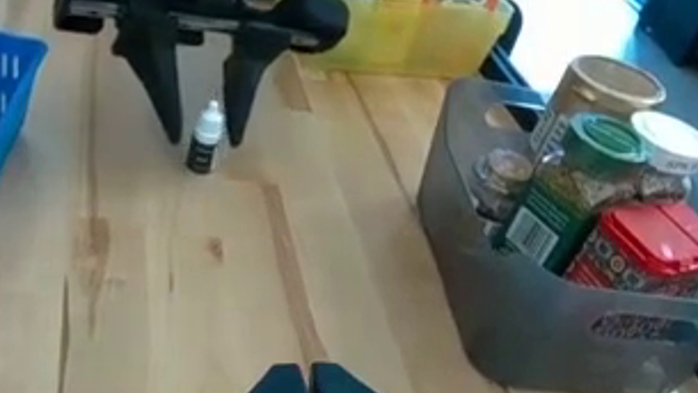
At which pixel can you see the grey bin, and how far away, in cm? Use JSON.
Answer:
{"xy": [598, 327], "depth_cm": 37.2}

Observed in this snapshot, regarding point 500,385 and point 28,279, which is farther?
point 500,385

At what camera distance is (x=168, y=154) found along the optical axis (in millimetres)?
488

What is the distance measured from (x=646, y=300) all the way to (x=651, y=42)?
11.741 ft

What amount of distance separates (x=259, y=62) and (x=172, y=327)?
0.631 feet

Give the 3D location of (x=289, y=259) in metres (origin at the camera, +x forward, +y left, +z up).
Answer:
(0.438, 0.036, -0.037)

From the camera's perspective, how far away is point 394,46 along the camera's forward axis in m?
0.655

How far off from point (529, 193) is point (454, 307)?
0.251 feet

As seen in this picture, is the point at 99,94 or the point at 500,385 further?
the point at 99,94

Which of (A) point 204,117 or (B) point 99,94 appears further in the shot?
(B) point 99,94

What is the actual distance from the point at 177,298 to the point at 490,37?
409 millimetres

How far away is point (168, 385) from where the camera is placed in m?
0.338

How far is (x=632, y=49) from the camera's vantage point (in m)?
3.548

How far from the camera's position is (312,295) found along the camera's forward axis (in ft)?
1.370

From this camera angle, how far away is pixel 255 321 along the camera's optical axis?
39.0 cm

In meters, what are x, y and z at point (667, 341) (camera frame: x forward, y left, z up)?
(0.383, -0.155, -0.073)

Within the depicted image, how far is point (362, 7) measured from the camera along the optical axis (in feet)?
2.049

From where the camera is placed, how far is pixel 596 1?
395.1 cm
